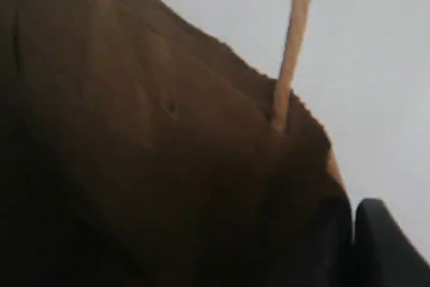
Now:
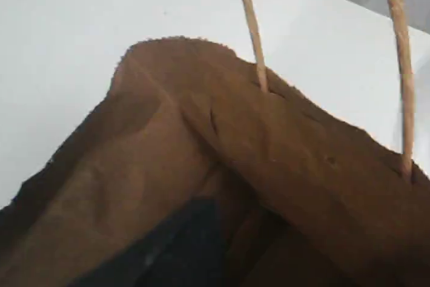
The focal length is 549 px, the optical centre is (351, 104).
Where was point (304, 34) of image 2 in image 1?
out of view
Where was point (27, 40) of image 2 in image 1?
out of view
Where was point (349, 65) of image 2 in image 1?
out of view
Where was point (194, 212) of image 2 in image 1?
on the gripper
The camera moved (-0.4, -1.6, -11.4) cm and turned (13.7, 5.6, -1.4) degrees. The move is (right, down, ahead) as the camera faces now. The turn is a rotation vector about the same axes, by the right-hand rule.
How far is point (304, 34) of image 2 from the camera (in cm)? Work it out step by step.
Match in image 1: out of view, so can't triangulate
Depth ~ 52.6 cm
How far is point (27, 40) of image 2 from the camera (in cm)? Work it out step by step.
Match in image 1: out of view, so can't triangulate
Depth ~ 58.8 cm
